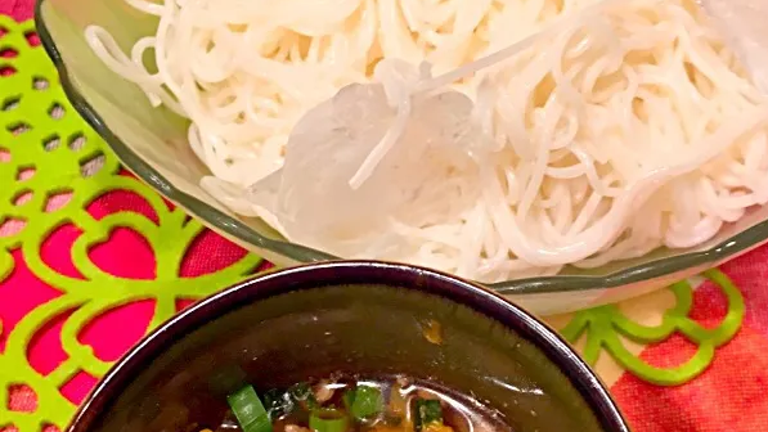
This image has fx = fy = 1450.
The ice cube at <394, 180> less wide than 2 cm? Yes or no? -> No.
